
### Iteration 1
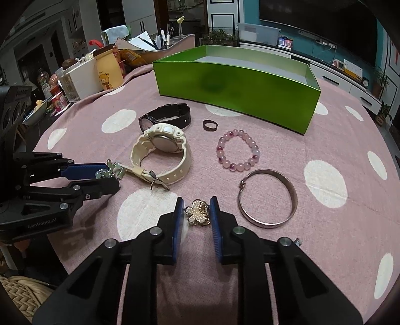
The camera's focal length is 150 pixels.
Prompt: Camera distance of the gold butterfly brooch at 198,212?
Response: 4.8 inches

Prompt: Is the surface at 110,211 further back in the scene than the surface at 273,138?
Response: nope

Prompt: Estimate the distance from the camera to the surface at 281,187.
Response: 5.5 inches

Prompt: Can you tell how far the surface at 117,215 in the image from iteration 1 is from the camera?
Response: 5.2 inches

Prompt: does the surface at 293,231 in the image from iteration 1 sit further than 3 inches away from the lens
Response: yep


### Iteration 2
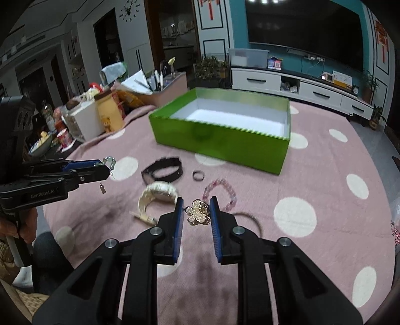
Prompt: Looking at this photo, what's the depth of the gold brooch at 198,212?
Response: 4.5 inches

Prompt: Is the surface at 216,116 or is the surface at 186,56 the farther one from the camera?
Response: the surface at 186,56

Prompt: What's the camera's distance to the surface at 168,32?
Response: 117.4 inches

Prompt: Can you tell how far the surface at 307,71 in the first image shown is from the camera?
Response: 8.6 inches

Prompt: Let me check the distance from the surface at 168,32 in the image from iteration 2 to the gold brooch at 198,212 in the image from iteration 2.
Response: 181.5 inches

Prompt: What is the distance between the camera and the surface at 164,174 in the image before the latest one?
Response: 5.3 inches

